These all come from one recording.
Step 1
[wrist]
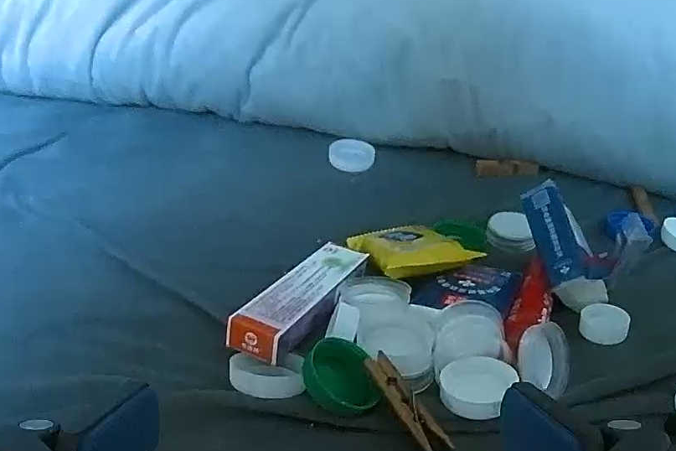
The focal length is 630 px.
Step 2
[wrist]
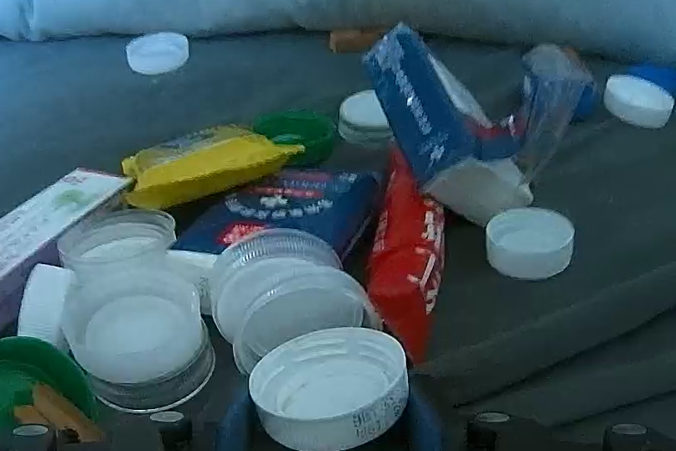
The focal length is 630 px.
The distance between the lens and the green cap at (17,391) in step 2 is 13.9 cm.
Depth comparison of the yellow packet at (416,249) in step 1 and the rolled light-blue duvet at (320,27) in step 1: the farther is the rolled light-blue duvet.
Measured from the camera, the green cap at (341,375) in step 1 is 29.6 cm away.
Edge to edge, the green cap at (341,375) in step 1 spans 3.2 cm.
